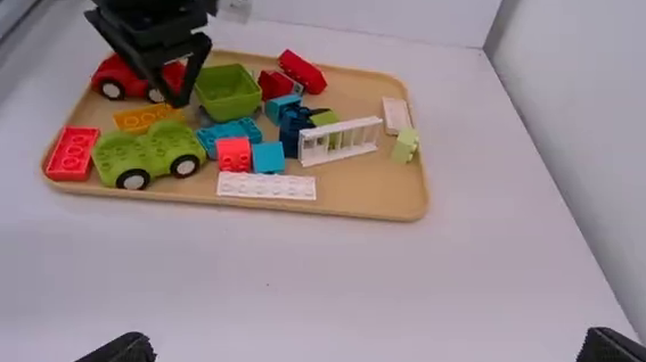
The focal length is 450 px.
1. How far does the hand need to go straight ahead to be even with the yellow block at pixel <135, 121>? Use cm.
36.7
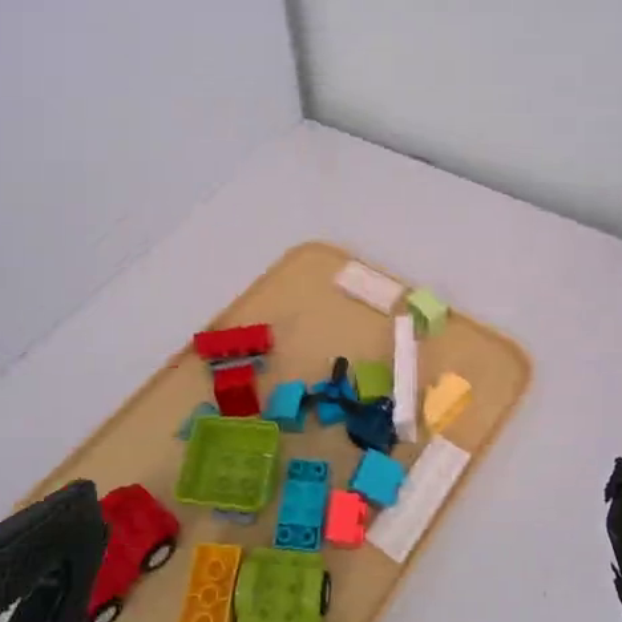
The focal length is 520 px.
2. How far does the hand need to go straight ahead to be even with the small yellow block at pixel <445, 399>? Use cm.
26.3
